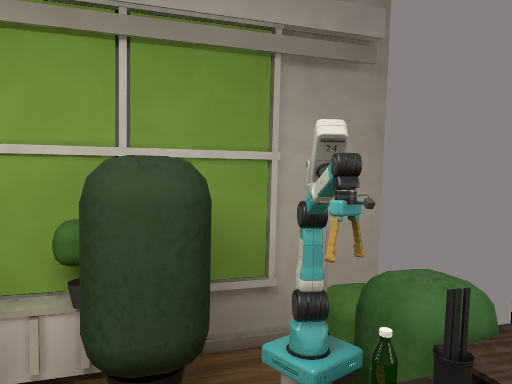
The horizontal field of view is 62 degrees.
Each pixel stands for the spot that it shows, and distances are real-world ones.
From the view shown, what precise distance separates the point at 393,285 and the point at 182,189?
1.099 meters

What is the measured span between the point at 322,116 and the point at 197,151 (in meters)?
1.144

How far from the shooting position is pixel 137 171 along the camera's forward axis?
2.126 meters

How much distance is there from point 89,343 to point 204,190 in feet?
3.144

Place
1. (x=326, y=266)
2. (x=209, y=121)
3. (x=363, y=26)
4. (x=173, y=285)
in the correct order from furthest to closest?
1. (x=363, y=26)
2. (x=209, y=121)
3. (x=173, y=285)
4. (x=326, y=266)

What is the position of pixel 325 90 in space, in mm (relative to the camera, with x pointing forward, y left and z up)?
(3612, -585, 855)

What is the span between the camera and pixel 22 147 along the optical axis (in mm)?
2780

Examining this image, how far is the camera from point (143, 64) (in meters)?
3.015

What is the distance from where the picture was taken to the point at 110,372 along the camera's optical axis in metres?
2.180

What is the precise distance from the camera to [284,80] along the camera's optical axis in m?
3.480

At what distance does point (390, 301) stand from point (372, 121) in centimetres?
245.8

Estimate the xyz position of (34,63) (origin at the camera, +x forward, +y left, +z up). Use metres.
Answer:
(2.787, 1.439, 0.835)

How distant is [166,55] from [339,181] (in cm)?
224.8

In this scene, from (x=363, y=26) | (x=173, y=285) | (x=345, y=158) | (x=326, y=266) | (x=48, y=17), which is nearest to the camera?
(x=345, y=158)

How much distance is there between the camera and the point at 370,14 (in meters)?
3.536

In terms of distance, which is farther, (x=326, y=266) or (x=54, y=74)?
(x=54, y=74)

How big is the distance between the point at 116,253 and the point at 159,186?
382 mm

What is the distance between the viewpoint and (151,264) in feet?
6.923

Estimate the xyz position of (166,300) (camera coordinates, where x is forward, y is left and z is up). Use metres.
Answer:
(2.151, 0.449, -0.544)

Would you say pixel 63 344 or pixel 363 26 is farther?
pixel 363 26

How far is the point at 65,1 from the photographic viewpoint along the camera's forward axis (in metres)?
2.838

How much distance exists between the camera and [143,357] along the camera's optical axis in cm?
215.2
